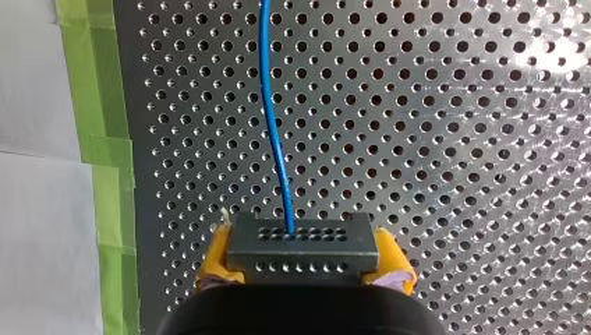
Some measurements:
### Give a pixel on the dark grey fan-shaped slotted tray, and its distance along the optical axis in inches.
There isn't a dark grey fan-shaped slotted tray in this view.

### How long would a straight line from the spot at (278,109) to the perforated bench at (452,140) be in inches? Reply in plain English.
The Euclidean distance from the spot at (278,109) to the perforated bench at (452,140) measures 5.6 inches.

